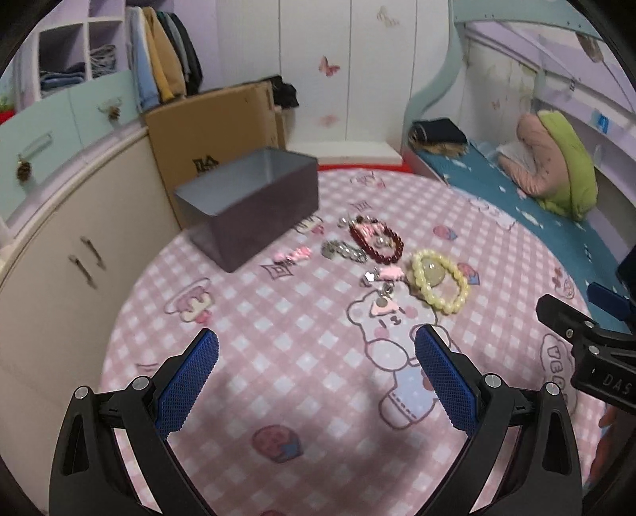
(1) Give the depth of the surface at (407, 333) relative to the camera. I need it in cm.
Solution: 18.2 centimeters
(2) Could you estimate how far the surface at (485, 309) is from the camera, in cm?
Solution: 18.9 centimeters
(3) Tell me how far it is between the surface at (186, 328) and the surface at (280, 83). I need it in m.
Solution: 1.214 meters
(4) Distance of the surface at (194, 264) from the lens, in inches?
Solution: 9.6 inches
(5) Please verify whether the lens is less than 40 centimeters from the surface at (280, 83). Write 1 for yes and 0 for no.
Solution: 0
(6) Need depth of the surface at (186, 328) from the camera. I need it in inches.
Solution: 7.4 inches
